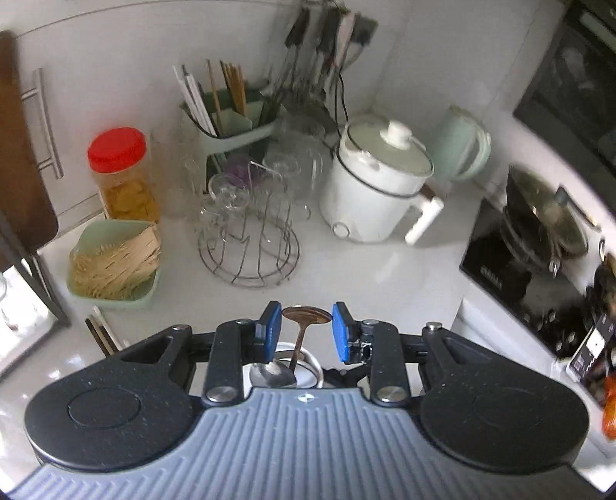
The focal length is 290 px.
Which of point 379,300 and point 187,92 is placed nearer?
point 187,92

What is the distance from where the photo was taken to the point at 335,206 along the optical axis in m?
0.526

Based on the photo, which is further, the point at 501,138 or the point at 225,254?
the point at 501,138

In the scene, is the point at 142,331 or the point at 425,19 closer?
the point at 142,331

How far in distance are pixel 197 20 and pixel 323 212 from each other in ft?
1.410

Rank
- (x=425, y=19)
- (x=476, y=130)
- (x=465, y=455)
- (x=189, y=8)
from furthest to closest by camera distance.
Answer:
(x=425, y=19)
(x=476, y=130)
(x=189, y=8)
(x=465, y=455)

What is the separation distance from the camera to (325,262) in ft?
1.665

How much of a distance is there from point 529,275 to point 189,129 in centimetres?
90.7

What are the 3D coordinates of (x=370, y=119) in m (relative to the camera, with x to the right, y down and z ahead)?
(0.242, -0.467, 1.011)

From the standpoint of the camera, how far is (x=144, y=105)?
0.376m

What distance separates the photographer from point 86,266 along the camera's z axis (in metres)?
0.313

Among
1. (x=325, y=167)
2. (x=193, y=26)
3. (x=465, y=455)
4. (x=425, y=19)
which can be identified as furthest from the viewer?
(x=425, y=19)

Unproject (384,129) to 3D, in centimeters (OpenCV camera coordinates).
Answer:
(14.1, -20.6, 48.3)

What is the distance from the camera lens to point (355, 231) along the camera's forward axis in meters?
0.535

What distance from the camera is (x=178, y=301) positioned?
1.263ft

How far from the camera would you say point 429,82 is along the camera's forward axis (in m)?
0.861

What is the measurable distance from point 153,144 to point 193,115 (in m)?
0.081

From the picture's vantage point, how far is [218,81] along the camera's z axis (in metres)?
0.459

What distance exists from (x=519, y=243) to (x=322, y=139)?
1.855 feet

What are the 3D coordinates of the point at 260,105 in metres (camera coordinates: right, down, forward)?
(-0.093, -0.270, 0.519)

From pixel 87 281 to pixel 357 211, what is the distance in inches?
17.49

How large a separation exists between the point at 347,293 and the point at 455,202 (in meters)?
0.540

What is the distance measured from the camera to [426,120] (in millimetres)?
952
